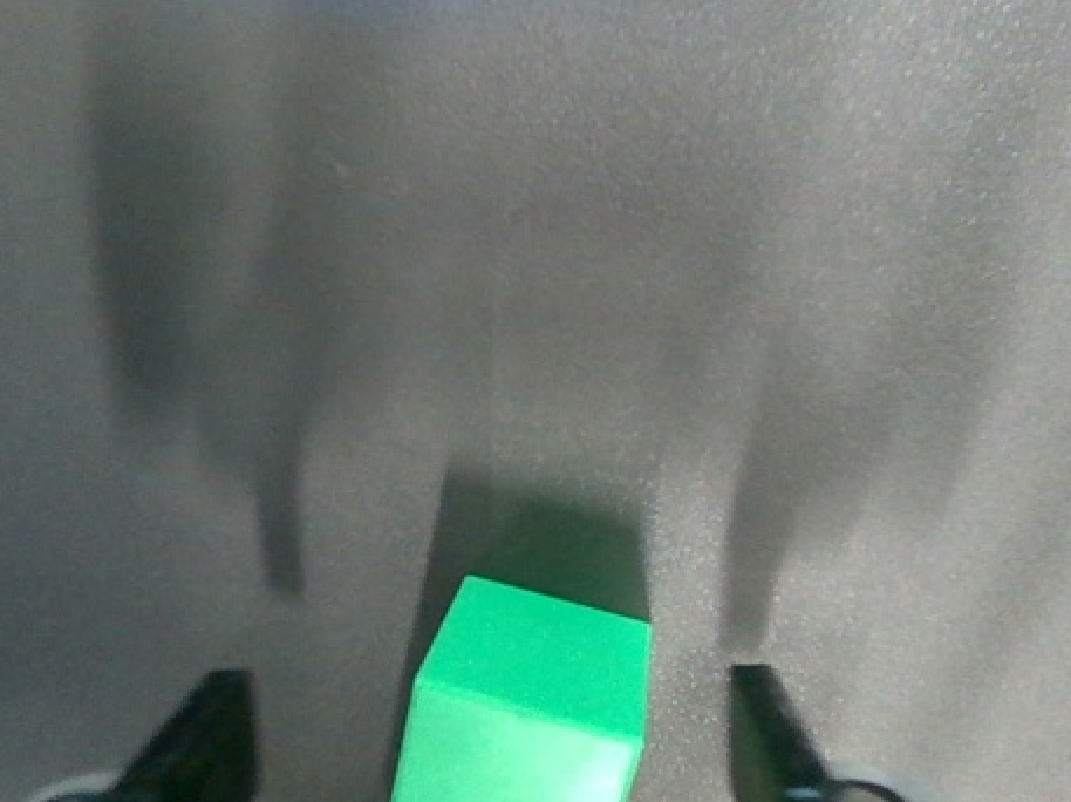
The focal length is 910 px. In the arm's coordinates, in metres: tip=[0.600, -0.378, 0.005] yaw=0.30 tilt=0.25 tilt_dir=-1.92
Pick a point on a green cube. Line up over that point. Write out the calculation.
Green cube: at (516, 742)
Going straight down, the gripper lands at: (494, 735)
Gap right in the picture: about 0.011 m
Gap up in the picture: about 0.023 m
Picture right, in the arm's axes = (cos(yaw), sin(yaw)) = (cos(0.30), sin(0.30)) = (0.955, 0.296)
Picture up, in the arm's axes = (-sin(yaw), cos(yaw)) = (-0.296, 0.955)
Move = gap right * picture right + gap up * picture up = 0.011 * (0.955, 0.296) + 0.023 * (-0.296, 0.955) = (0.004, 0.025) m
Target = tip + move = (0.600, -0.378) + (0.004, 0.025) = (0.604, -0.353) m
Distance to move = sqrt(0.004^2 + 0.025^2) = 0.025 m
Already lined up (within 0.02 m)? 0.025 >= 0.02, so no
